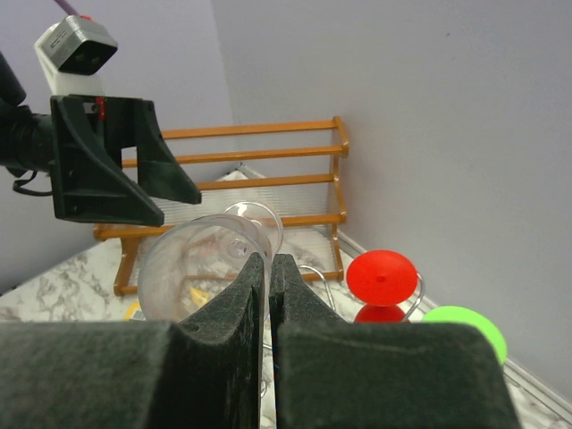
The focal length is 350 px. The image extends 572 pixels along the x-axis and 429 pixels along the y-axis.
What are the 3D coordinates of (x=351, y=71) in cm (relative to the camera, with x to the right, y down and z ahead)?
(11.3, -25.4, 61.8)

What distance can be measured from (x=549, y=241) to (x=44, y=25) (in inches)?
35.58

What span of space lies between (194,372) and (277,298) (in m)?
0.058

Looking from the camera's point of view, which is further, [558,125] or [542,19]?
[558,125]

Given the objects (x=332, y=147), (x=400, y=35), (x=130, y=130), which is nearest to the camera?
(x=130, y=130)

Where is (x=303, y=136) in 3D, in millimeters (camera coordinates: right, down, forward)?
(33, -166, 731)

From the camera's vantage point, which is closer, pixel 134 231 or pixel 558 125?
pixel 558 125

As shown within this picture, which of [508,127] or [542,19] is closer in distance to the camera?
[542,19]

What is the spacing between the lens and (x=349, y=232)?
0.858 m

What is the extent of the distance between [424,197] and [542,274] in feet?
0.703

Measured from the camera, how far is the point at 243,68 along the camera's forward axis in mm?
858

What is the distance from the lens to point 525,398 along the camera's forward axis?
600mm

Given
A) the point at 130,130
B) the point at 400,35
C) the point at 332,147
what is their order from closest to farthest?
the point at 130,130 < the point at 400,35 < the point at 332,147

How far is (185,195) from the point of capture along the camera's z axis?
0.367 metres

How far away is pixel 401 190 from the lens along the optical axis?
2.180ft

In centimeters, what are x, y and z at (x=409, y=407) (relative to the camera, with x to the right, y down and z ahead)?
(1.1, 1.6, 3.0)

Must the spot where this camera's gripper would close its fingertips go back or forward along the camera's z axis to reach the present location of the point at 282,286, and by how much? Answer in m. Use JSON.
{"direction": "back", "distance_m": 0.045}

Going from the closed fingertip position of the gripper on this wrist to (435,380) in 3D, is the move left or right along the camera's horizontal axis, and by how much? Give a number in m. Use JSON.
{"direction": "right", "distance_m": 0.020}

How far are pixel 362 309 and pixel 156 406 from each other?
1.439ft

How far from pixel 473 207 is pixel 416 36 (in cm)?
27.7

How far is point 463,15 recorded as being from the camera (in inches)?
17.25

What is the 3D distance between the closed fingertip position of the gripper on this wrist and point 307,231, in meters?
0.737

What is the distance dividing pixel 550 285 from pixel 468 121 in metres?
0.278

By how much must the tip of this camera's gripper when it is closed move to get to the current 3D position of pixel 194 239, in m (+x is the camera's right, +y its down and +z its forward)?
(-0.043, -0.006, 0.038)

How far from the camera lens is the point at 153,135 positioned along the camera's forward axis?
0.360 m

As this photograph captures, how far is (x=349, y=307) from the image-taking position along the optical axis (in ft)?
2.399

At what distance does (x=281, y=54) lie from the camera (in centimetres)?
73.5
